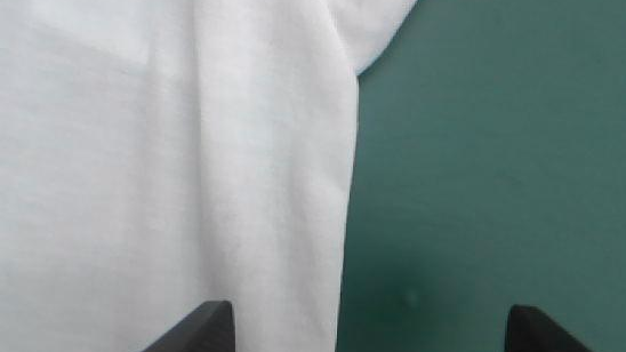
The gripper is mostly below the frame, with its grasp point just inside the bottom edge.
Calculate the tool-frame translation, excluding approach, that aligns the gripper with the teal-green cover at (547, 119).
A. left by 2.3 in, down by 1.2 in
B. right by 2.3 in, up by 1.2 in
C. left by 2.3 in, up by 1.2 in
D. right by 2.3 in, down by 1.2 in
B

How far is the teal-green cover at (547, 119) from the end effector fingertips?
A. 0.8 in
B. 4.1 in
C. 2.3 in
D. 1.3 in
B

